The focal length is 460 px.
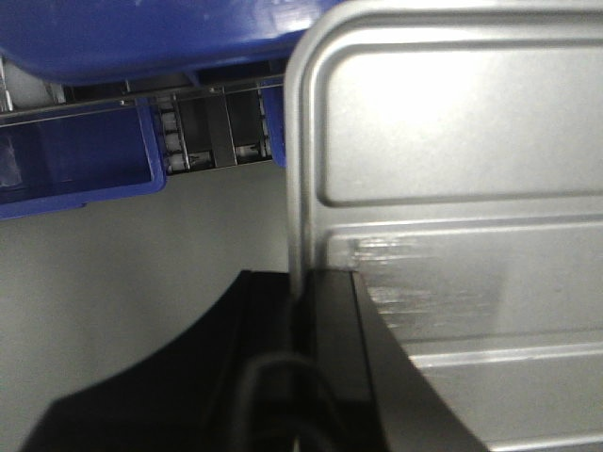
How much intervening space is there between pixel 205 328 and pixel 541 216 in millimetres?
95

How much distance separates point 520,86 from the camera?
0.114 meters

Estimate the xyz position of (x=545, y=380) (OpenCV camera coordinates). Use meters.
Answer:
(0.080, 0.055, 0.146)

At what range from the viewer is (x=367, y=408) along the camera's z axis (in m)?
0.064

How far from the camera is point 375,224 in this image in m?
0.121

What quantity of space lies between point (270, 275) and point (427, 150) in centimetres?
5.0

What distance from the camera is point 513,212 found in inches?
4.97

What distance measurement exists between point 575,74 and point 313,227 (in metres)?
0.074

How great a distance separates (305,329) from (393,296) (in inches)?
1.88

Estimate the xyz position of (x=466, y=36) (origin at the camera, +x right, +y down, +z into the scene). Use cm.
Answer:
(4.0, -3.9, 10.7)

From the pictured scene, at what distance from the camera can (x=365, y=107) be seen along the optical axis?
111 mm

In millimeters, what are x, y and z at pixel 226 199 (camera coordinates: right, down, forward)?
(-130, -12, 941)

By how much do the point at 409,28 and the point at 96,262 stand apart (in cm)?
94.0

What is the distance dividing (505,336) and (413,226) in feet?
0.159

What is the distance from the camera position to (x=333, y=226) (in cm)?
11.7

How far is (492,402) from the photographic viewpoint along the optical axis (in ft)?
0.486

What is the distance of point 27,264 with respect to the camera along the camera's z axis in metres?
0.925

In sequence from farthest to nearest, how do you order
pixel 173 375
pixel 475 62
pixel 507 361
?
1. pixel 507 361
2. pixel 475 62
3. pixel 173 375

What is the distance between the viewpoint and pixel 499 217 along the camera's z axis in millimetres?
126

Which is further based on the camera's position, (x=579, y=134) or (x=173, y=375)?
(x=579, y=134)

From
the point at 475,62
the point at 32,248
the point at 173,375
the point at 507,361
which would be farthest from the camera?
the point at 32,248

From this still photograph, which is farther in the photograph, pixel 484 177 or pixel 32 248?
pixel 32 248

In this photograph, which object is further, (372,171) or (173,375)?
(372,171)
